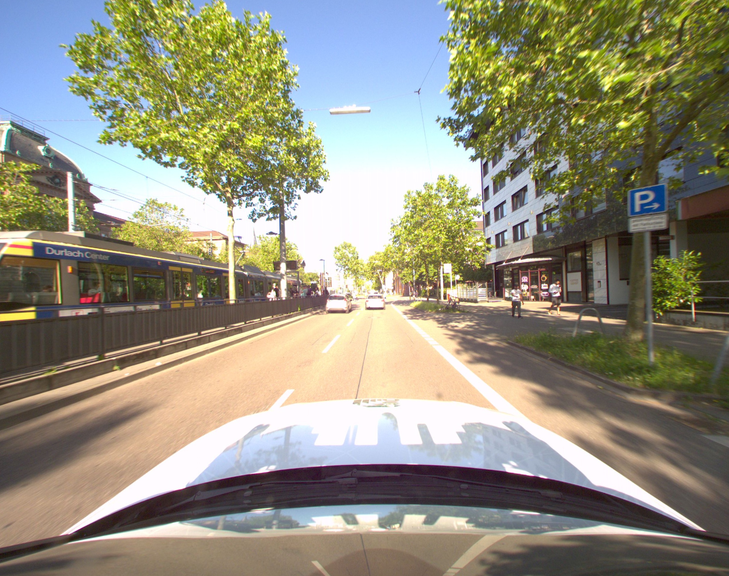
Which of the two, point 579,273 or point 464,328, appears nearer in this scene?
point 464,328

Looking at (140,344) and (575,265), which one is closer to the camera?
(140,344)

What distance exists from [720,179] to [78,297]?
13.9m

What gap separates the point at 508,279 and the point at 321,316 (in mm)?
19375

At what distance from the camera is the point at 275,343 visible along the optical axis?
8971 millimetres

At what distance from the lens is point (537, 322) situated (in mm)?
11608

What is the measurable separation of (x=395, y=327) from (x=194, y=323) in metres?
7.66

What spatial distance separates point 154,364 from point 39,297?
489 centimetres

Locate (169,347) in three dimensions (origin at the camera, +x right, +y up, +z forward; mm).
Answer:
(-4542, -1374, 6784)

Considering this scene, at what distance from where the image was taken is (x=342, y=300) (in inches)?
811

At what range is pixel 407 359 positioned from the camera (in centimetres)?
651

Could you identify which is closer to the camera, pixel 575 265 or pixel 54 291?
pixel 54 291

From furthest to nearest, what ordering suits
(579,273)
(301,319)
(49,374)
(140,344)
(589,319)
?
1. (579,273)
2. (301,319)
3. (589,319)
4. (140,344)
5. (49,374)

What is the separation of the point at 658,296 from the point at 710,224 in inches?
560

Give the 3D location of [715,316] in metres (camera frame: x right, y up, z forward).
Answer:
(10.38, -0.82, 8.10)

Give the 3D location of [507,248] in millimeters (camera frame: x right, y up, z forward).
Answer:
(14699, 4001, 28873)

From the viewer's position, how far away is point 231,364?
6347 mm

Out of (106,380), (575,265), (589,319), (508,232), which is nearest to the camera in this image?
(106,380)

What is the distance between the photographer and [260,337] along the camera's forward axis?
1018cm

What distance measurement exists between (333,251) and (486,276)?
30.3 m

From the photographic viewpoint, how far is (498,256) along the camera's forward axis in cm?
3109

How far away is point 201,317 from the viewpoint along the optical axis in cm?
828

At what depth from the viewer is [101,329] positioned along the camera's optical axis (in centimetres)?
532
